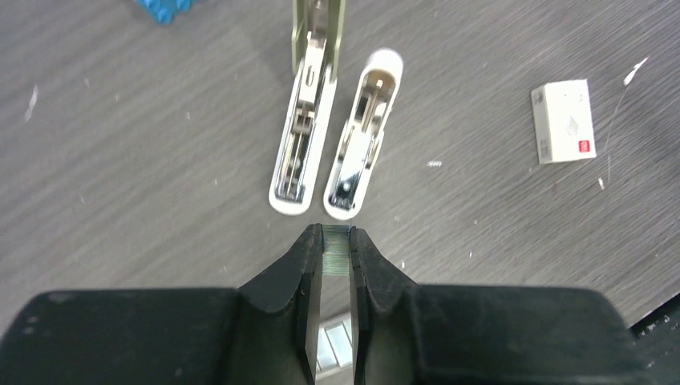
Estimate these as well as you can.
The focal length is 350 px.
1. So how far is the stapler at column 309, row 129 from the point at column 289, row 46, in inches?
Straight line: 2.9in.
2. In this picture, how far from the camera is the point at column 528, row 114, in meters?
The point at column 528, row 114 sits about 0.254m away.
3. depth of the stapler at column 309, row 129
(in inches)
Somewhere near 8.9in.
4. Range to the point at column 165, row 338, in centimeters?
Close to 3.1cm.
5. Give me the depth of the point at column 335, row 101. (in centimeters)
That's 25.2cm.
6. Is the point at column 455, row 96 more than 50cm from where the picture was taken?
no
